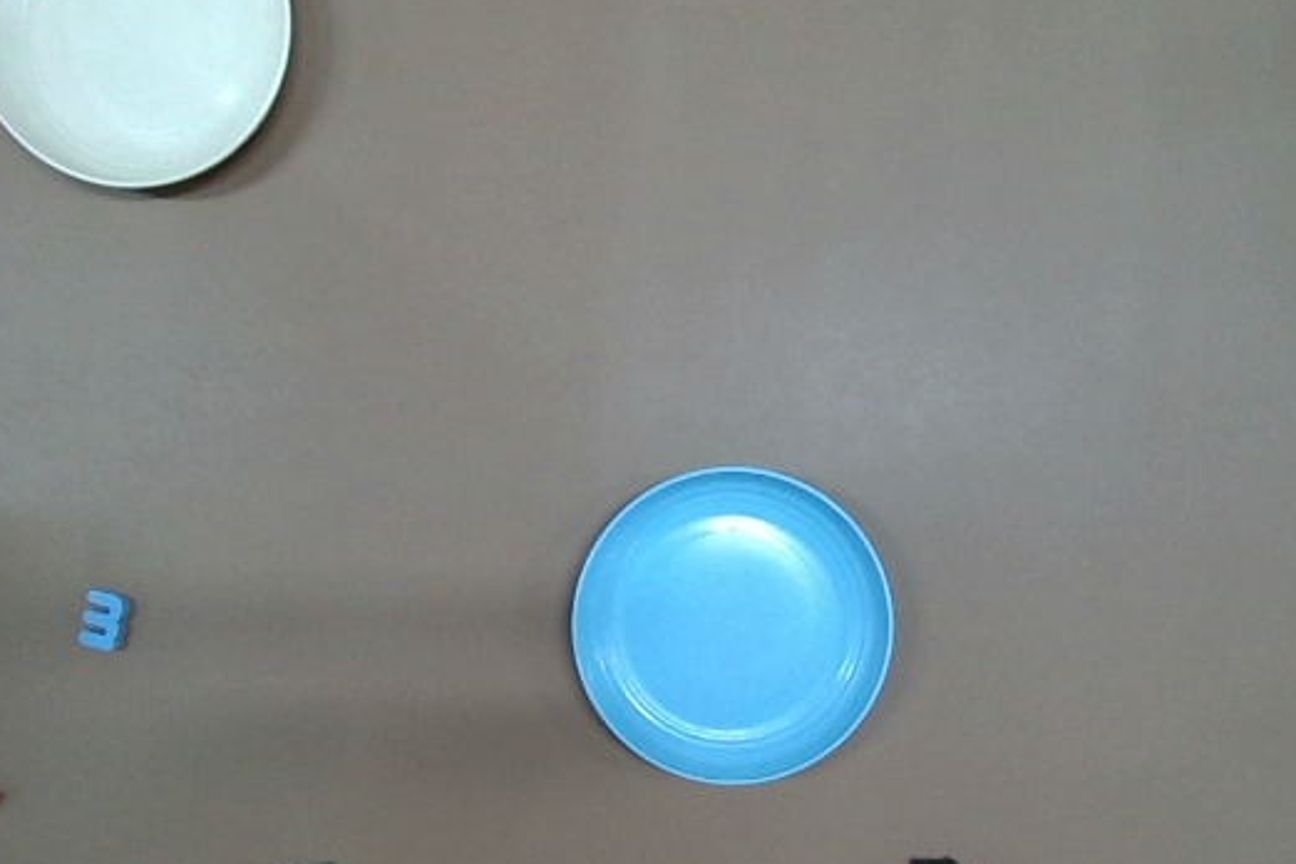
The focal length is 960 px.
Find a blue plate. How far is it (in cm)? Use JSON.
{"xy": [731, 626], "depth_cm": 60.6}
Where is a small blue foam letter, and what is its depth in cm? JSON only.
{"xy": [103, 634], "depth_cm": 61.1}
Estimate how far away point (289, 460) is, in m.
0.61
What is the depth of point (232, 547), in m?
0.61
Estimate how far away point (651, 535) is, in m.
0.60
